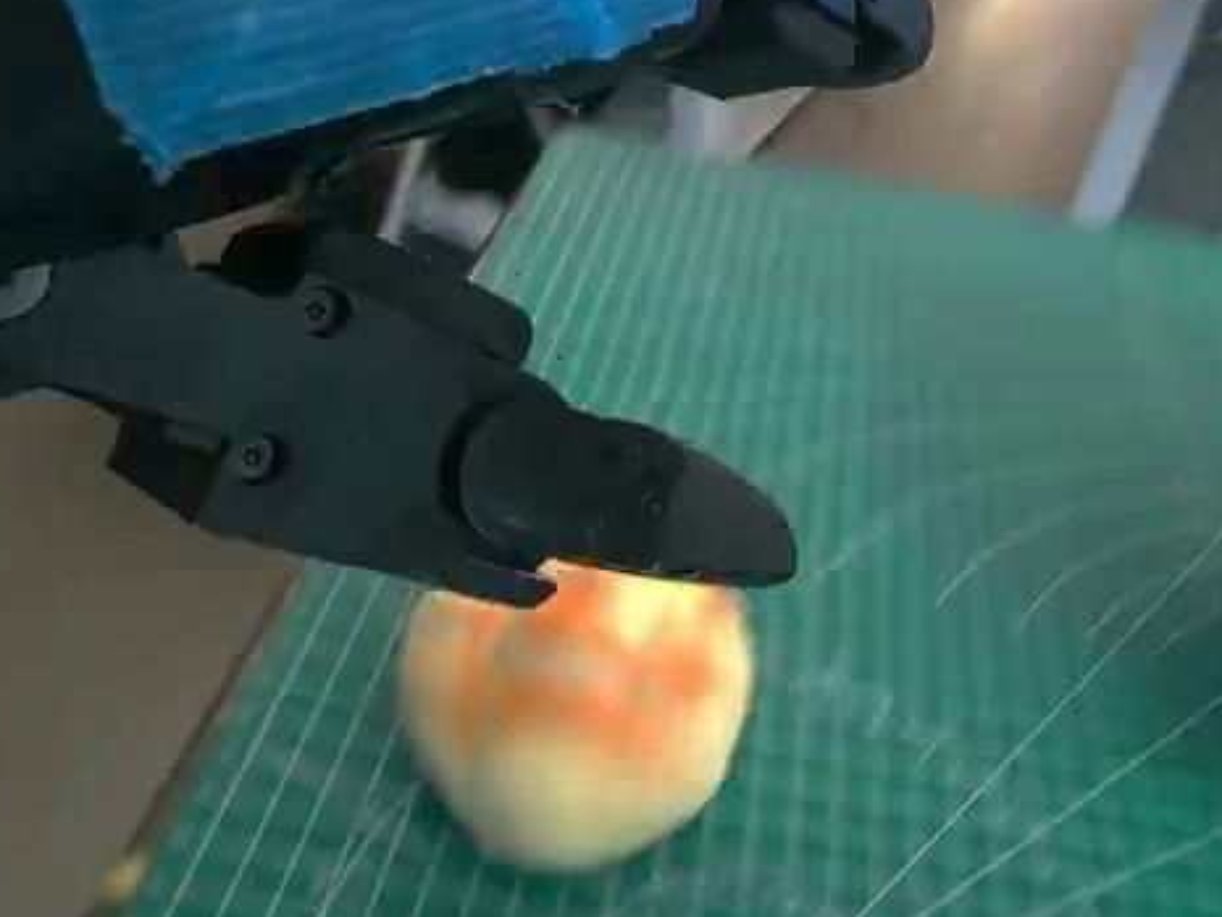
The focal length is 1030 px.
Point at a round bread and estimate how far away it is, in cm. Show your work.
Location: (574, 721)
Edge pixels: (400, 718), (745, 718)
Size in pixels = 745 − 400 = 345 px
Real size ≈ 7.4 cm
Distance = focal length × real size ÷ size in pixels = 1030 × 7.4 ÷ 345 = 22.1 cm
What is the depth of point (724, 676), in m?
0.22
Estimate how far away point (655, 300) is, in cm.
37.8
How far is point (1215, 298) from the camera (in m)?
0.43
